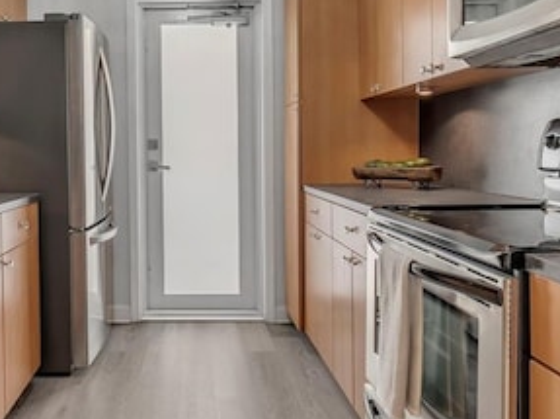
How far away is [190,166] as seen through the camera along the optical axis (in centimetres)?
412

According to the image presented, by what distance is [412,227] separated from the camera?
1828mm

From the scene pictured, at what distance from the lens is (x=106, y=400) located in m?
2.81

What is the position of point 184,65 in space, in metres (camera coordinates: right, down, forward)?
(-0.63, -0.94, 4.05)

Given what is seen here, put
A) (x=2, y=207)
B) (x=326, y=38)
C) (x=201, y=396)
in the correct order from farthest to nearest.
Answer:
1. (x=326, y=38)
2. (x=201, y=396)
3. (x=2, y=207)

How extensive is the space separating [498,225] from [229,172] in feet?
8.53

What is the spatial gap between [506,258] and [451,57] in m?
1.12

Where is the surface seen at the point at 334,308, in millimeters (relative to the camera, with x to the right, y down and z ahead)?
(224, 429, 2910)

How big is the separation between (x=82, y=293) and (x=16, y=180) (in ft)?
2.11

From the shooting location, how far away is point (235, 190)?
165 inches

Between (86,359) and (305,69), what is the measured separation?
1.91m

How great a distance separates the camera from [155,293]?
13.7 feet

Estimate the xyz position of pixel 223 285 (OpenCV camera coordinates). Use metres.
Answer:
(-0.39, 0.49, 4.24)

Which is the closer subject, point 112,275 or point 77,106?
point 77,106

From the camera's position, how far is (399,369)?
1.84 m

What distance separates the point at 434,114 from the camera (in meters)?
3.47

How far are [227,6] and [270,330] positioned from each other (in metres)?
2.04

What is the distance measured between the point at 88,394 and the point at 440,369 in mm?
1760

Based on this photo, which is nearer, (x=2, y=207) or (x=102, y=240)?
(x=2, y=207)

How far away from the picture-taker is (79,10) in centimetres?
381

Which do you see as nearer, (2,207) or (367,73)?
(2,207)

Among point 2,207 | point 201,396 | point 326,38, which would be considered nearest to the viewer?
point 2,207

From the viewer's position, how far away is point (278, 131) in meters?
4.04
